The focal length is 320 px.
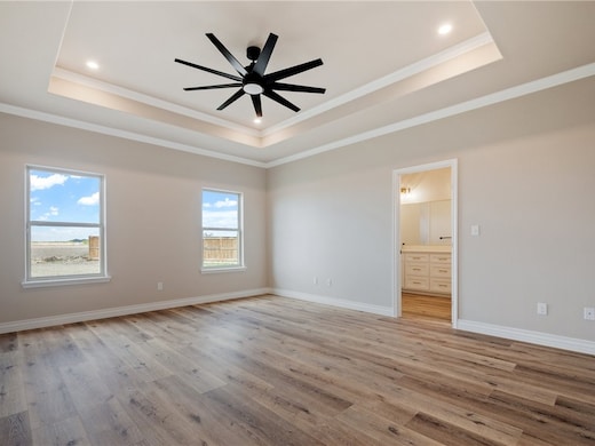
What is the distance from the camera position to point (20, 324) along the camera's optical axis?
12.5ft

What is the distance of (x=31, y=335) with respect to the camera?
3.62m

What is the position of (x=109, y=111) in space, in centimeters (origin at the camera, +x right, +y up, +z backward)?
(-241, 143, -399)

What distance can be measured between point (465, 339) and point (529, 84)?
284 cm

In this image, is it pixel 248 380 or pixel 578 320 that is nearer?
pixel 248 380

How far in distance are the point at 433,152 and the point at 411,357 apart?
104 inches

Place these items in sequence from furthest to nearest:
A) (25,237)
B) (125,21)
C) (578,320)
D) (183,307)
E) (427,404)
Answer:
(183,307)
(25,237)
(578,320)
(125,21)
(427,404)

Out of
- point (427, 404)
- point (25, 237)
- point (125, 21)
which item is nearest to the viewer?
point (427, 404)

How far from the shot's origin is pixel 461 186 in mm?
4058

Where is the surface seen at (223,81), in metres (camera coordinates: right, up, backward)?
(-0.92, 1.75, -3.92)

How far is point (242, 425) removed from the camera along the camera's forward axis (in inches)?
75.9

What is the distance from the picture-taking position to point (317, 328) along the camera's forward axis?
13.3ft

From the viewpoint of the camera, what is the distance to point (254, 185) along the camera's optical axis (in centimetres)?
658

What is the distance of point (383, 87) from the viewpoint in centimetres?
394

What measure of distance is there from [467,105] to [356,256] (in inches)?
100

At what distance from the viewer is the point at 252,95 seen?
347 cm

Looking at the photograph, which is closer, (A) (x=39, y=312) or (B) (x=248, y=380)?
(B) (x=248, y=380)

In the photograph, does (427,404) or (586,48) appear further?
(586,48)

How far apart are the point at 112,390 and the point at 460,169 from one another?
14.0ft

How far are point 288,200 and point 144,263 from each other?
2.84 m

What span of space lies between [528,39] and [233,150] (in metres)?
4.33

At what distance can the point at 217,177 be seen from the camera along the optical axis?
19.4ft

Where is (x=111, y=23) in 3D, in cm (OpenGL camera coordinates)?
(-166, 178, -278)
